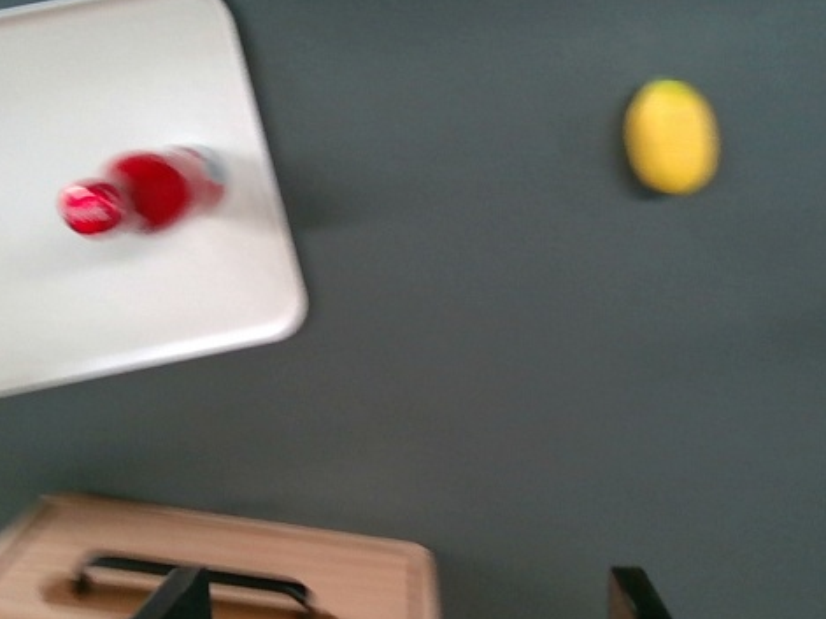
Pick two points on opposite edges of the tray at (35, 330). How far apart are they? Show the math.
Actual span ≈ 27.3 cm
Opposite edges: (22, 7), (96, 377)
Span in pixels = √((96 - 22)² + (377 - 7)²) = 377 px
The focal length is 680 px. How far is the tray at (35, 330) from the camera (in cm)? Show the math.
Depth = focal length · actual span / span in pixels = 680 · 27.3 / 377 = 49.2 cm
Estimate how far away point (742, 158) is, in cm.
53.9
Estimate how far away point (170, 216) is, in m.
0.362
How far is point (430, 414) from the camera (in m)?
0.584
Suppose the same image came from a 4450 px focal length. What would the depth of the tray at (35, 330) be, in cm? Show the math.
Depth = focal length · actual span / span in pixels = 4450 · 27.3 / 377 = 322.2 cm
